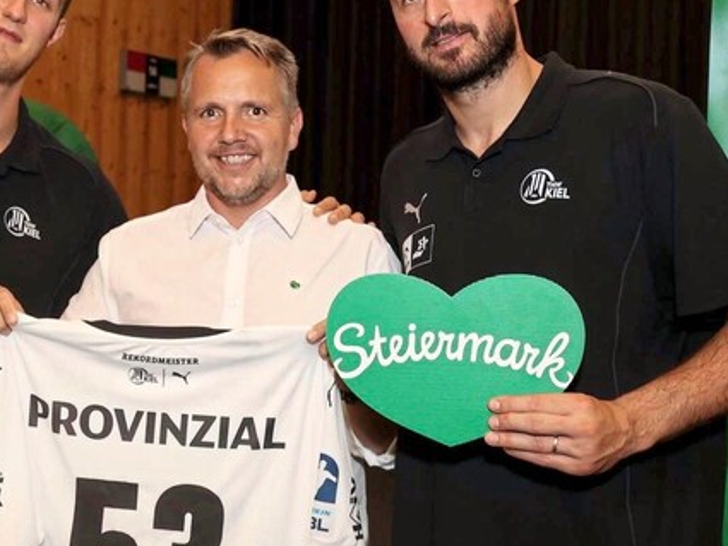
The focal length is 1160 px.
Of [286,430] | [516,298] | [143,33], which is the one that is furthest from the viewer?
[143,33]

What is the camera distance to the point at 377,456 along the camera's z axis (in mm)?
2067

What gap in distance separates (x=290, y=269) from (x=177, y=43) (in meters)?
6.35

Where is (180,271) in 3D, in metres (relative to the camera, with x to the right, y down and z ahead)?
(-0.34, 0.00, 2.13)

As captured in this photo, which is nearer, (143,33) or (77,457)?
(77,457)

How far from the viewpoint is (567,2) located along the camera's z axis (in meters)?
7.57

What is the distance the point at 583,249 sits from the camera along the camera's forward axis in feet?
5.98

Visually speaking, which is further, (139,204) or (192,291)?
(139,204)

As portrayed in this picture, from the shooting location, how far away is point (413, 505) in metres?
1.93

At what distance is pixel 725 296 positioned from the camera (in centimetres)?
174

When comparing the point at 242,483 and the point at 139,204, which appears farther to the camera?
the point at 139,204

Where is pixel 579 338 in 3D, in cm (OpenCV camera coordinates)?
(30, 9, 164)

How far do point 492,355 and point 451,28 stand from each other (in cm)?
57

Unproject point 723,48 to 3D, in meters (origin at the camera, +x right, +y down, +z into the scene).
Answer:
(0.96, -0.60, 3.22)

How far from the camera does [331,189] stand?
8331 mm

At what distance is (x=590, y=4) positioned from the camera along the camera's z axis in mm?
7534

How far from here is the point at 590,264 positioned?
182 cm

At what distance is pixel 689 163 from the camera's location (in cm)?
179

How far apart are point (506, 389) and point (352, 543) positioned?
17.5 inches

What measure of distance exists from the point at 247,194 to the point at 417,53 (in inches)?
15.8

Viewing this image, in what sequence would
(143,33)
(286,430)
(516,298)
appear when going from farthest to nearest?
1. (143,33)
2. (286,430)
3. (516,298)

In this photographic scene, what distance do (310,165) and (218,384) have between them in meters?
6.50

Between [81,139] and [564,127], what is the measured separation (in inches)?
193
